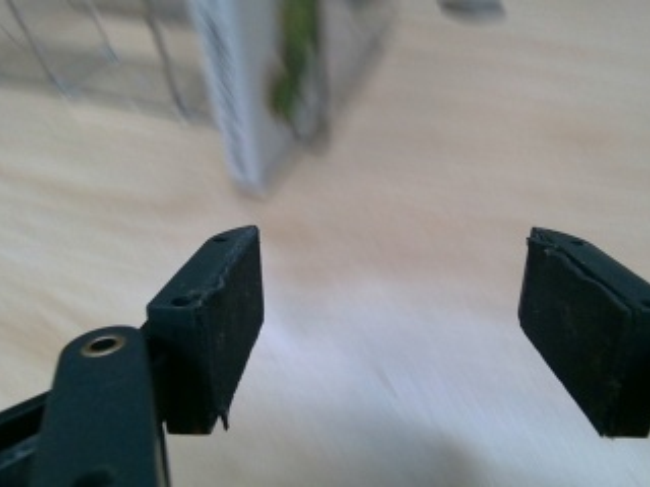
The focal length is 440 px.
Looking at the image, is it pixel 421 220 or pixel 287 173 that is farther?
pixel 287 173

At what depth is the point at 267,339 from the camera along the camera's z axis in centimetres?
15.1

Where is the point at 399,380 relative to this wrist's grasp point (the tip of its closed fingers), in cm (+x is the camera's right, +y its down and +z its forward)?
(0.6, 3.7, 2.7)

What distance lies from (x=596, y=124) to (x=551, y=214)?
0.249 feet

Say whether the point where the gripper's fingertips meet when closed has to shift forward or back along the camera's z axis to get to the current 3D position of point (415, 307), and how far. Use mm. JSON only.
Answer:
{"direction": "forward", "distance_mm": 43}

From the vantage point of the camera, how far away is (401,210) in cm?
18.5

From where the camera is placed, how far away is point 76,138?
0.233 m

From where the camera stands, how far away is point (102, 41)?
29.6cm

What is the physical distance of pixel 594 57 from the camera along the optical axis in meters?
0.258

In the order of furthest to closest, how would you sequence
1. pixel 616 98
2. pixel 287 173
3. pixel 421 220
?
pixel 616 98 > pixel 287 173 > pixel 421 220

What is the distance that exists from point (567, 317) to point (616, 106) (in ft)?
0.666

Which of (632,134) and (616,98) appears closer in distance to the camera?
(632,134)

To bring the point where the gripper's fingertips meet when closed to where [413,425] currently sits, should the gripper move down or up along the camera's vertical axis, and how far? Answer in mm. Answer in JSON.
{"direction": "down", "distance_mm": 47}

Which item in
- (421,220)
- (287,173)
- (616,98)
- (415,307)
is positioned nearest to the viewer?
(415,307)

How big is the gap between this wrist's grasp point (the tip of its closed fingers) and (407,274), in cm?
5.4

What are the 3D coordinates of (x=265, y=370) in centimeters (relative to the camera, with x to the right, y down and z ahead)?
(-1.9, 4.1, 14.4)

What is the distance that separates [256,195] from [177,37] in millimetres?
171

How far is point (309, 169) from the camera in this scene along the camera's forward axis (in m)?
0.206

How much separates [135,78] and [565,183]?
24.3 centimetres

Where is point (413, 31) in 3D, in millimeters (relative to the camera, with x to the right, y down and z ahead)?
(59, -142, 290)

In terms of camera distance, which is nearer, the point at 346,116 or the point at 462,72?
the point at 346,116

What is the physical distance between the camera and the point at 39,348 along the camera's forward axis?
0.510 feet

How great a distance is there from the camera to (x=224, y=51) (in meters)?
0.154

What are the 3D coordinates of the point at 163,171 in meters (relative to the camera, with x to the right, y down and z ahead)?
(-0.075, -0.034, 0.211)

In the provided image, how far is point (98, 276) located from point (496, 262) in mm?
151

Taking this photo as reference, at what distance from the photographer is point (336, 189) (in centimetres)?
19.6

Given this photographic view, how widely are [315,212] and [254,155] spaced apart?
3.5 cm
